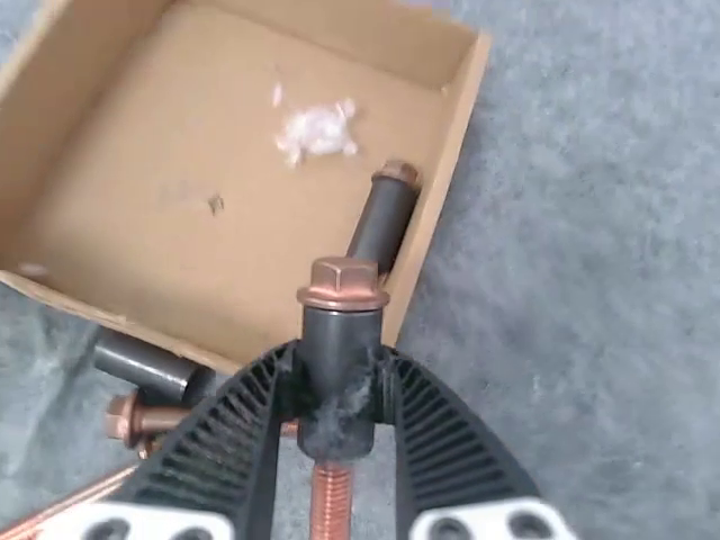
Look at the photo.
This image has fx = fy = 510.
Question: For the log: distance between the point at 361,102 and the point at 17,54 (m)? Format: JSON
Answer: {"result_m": 0.137}

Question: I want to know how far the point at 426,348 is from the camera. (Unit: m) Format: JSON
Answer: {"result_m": 0.205}

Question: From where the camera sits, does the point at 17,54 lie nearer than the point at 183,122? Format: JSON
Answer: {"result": true}

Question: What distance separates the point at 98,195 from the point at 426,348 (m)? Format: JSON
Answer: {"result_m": 0.152}

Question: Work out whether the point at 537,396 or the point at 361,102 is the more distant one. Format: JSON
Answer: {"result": "point at 361,102"}

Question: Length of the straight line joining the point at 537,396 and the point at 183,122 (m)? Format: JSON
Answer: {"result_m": 0.193}

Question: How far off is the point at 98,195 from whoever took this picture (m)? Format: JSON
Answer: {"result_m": 0.215}

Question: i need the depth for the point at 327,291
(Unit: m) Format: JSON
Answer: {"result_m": 0.104}

